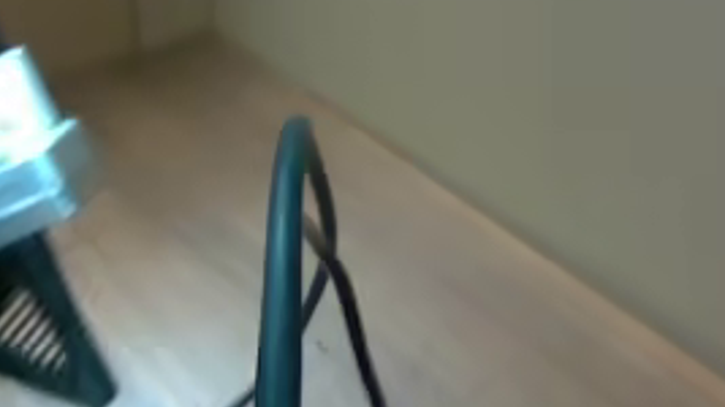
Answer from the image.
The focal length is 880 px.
farther from lens, the spot at x=66, y=392 or the spot at x=416, y=183	The spot at x=416, y=183.
the spot at x=259, y=104 distance from the spot at x=511, y=335	41 cm.
the spot at x=90, y=101 vs the spot at x=147, y=367 depth delta	28 cm.
nearer of the spot at x=511, y=335 and the spot at x=259, y=104	The spot at x=511, y=335.
depth of the spot at x=631, y=128	74 cm.
point-to-point distance the spot at x=147, y=367–the spot at x=416, y=183	35 cm.
